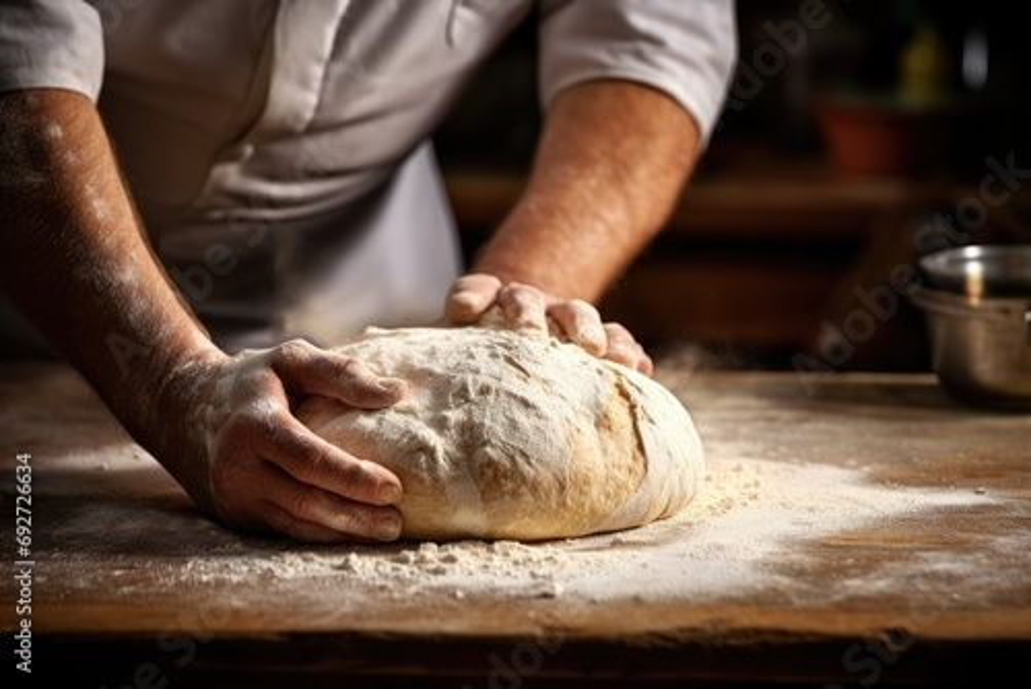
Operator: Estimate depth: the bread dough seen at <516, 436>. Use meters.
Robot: 1.496 m
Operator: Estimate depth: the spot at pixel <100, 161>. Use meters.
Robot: 1.636 m
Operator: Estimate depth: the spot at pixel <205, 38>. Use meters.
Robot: 1.869 m
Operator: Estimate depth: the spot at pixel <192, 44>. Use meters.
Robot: 1.867 m
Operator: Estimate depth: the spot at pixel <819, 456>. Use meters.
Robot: 1.708 m
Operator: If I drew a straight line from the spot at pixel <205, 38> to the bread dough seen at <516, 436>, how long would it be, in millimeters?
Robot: 575 mm
